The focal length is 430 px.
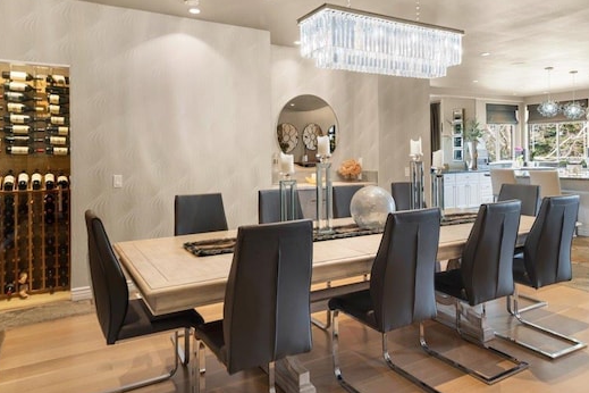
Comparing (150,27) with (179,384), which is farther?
(150,27)

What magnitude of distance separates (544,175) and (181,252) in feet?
18.8

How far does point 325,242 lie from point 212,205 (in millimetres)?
1085

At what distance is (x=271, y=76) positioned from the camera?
5.46 meters

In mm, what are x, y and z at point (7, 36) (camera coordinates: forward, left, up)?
(3527, 2399, 1333)

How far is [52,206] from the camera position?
13.8ft

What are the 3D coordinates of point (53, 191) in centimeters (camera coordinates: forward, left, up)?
(419, 237, 5)

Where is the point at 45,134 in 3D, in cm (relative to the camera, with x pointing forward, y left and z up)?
(424, 248, 62)

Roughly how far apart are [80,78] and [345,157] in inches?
142

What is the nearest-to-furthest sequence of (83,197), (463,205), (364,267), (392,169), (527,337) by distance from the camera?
(364,267)
(527,337)
(83,197)
(392,169)
(463,205)

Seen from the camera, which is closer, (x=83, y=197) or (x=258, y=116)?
(x=83, y=197)

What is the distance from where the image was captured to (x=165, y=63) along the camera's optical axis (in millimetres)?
4215

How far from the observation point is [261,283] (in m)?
1.83

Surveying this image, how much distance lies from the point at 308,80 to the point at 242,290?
445 cm

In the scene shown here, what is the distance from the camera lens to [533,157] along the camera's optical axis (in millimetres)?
10682

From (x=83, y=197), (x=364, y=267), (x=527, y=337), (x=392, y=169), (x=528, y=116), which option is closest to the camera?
(x=364, y=267)

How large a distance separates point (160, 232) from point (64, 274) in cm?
111

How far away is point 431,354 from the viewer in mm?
2865

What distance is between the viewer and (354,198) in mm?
3154

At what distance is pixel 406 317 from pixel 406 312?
0.02m

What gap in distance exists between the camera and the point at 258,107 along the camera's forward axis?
15.7ft

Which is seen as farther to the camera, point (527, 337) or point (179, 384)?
point (527, 337)

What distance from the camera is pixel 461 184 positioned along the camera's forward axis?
28.3 feet
